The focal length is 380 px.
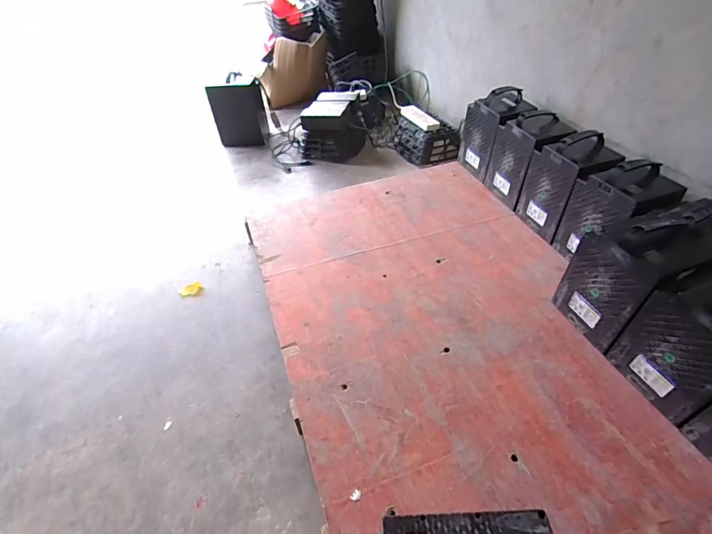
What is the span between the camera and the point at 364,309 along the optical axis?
1.008 meters

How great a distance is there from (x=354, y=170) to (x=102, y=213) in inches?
44.06

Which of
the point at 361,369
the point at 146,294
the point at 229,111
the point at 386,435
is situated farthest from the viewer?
the point at 229,111

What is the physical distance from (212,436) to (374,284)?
552 mm

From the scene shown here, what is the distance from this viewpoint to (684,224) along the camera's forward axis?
2.426ft

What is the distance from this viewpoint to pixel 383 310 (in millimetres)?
1003

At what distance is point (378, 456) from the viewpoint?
75.2 cm

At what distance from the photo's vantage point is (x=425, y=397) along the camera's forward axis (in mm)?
831

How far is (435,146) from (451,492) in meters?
1.385

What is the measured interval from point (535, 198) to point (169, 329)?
45.95 inches

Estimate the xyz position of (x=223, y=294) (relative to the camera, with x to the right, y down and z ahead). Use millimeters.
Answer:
(-421, 87, 1210)

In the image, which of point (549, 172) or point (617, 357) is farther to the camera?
point (549, 172)

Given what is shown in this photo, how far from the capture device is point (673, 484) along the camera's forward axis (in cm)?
69.2

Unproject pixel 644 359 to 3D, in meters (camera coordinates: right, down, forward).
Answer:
(0.584, 0.188, 0.772)

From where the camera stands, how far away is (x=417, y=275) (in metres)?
1.079

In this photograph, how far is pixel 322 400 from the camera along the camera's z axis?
2.749ft

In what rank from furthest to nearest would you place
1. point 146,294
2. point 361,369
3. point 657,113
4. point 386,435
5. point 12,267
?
point 12,267, point 146,294, point 657,113, point 361,369, point 386,435

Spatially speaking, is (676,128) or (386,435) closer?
(386,435)

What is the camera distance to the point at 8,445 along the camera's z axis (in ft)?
2.993

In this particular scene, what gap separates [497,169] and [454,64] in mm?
658

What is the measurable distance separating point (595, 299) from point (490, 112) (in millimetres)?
704

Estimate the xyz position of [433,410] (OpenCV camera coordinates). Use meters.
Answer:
(0.166, 0.307, 0.812)

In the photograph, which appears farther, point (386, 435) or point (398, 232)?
point (398, 232)
